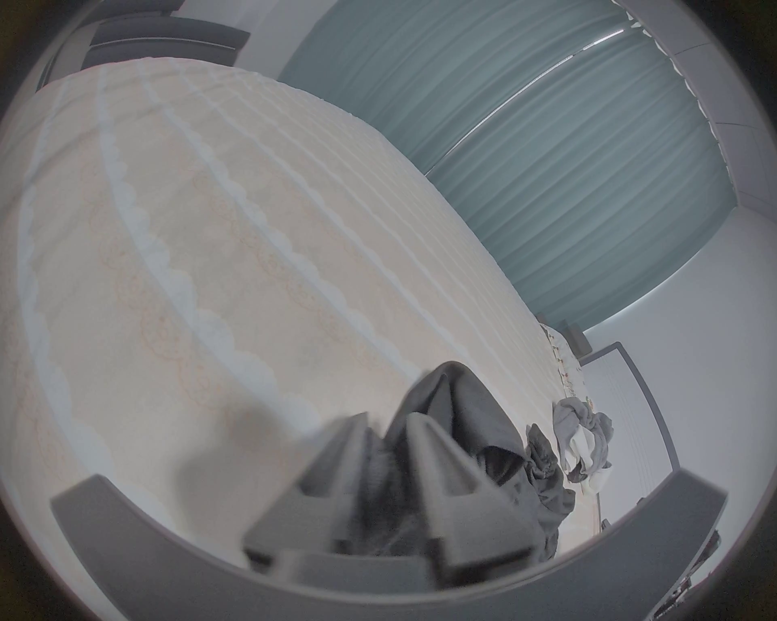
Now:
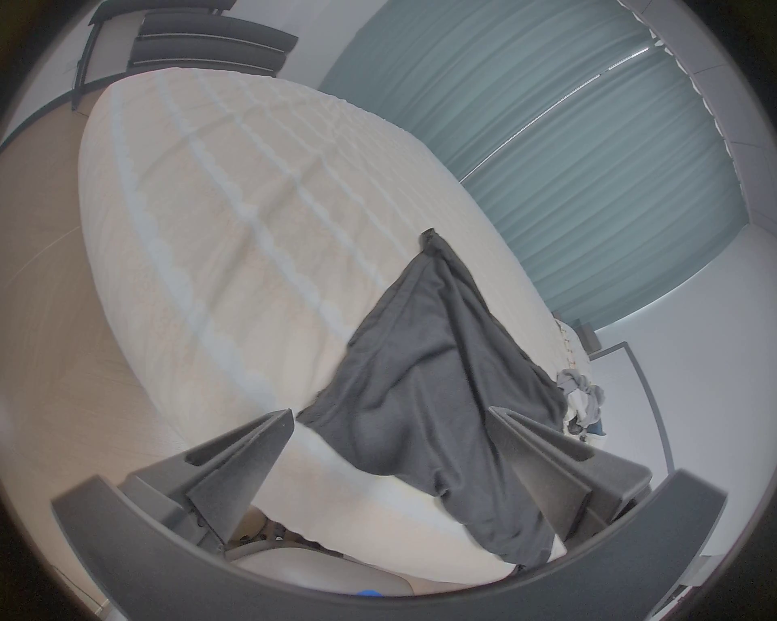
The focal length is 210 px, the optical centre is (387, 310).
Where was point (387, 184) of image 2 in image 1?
[232, 136]
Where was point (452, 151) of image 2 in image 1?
[417, 139]
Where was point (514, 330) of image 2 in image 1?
[493, 373]
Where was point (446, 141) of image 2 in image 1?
[410, 129]
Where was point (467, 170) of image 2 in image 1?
[435, 159]
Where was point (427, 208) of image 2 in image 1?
[325, 173]
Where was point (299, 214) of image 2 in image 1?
out of view
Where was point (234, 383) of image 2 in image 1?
out of view
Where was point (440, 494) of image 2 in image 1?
out of view
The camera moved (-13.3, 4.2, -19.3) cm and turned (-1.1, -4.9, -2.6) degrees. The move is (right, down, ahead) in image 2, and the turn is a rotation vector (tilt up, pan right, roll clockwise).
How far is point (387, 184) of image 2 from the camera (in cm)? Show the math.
In image 1: (232, 136)
Lens distortion: too large to triangulate
Depth ≈ 34.1 cm
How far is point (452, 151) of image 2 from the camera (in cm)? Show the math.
In image 1: (417, 139)
Lens distortion: too large to triangulate
Depth ≈ 127.6 cm
